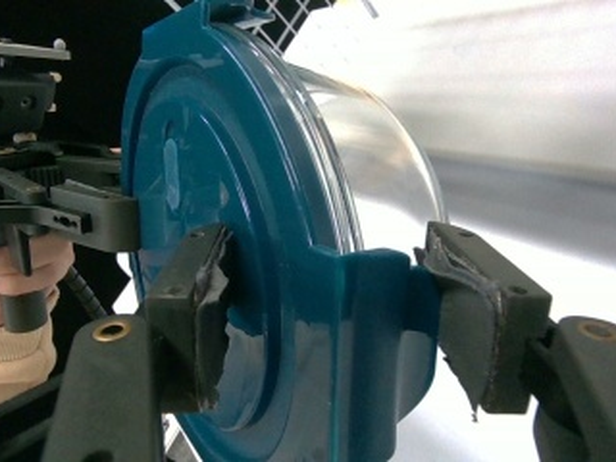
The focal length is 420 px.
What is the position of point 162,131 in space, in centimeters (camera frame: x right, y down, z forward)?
(-4.8, -3.3, 13.6)

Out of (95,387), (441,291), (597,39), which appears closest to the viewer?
(95,387)

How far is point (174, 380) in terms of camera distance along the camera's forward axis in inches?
2.58

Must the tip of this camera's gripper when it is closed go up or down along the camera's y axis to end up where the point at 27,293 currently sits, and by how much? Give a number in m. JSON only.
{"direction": "down", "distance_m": 0.031}

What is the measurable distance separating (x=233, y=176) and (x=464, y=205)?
229 mm

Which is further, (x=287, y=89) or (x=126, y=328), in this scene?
(x=287, y=89)

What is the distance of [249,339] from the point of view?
95 millimetres

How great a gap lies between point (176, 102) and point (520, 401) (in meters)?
0.109

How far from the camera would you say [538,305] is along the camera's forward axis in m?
0.067

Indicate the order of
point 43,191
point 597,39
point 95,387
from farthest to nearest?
point 597,39 → point 43,191 → point 95,387

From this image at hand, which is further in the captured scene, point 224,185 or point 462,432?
point 462,432

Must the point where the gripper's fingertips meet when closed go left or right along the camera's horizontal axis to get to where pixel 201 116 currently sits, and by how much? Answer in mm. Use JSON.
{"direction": "left", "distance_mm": 31}

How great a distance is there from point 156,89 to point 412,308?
10.6 cm

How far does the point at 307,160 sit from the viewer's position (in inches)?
3.05

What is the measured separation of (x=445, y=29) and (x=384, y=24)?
0.088 m

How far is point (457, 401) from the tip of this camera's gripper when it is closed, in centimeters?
16.3

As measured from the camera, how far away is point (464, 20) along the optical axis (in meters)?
0.351

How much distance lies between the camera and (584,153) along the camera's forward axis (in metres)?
0.236

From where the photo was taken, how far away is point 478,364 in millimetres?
73

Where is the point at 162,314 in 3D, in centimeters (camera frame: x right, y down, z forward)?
(-2.3, 1.3, 6.4)

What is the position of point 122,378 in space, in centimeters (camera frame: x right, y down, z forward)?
(-2.4, 1.9, 5.3)

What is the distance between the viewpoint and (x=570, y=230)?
0.770ft

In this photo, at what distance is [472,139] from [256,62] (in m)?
0.240

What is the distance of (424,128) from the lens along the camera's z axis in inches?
12.72

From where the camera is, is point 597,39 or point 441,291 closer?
point 441,291

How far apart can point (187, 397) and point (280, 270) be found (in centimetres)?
2.8

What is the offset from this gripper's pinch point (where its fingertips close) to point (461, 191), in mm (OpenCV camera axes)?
(100, -34, 179)
